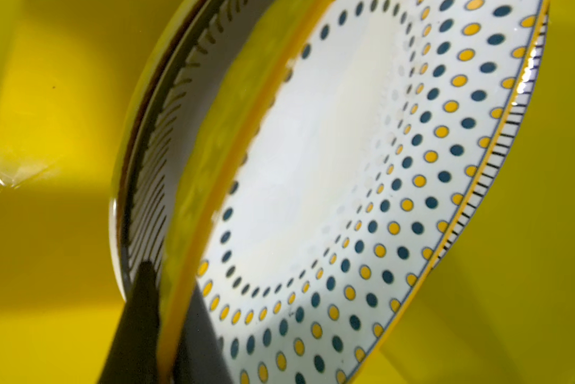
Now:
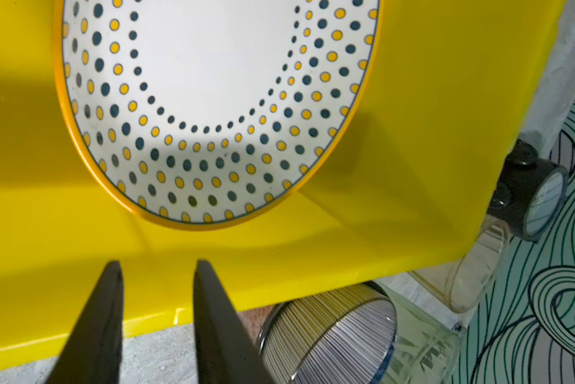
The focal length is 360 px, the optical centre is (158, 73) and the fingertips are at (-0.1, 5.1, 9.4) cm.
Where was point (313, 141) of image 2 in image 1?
[387, 289]
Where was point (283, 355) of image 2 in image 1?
out of view
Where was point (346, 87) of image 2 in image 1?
[432, 223]
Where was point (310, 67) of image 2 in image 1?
[391, 191]
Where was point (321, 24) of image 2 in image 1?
[415, 140]
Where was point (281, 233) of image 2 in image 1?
out of view
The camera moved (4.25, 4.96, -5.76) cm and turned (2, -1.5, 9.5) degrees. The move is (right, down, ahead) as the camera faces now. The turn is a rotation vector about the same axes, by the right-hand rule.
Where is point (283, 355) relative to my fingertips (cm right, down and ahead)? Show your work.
Same point in image 1: out of view, so can't triangulate
Depth ≈ 23.3 cm
Right of the camera ≈ 8.2 cm
Down from the camera ≈ 17.1 cm
Offset = (right, down, depth) − fingertips = (8.2, 17.1, 23.3) − (-0.1, 5.1, 9.4) = (8.3, 12.0, 13.9) cm
Between the fingers? no
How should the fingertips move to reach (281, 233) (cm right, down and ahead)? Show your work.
Same point in image 1: out of view, so can't triangulate
Depth ≈ 22.3 cm
Right of the camera ≈ 7.6 cm
Down from the camera ≈ 9.3 cm
Offset = (right, down, depth) − fingertips = (7.6, 9.3, 22.3) − (-0.1, 5.1, 9.4) = (7.7, 4.2, 12.9) cm
Between the fingers? no
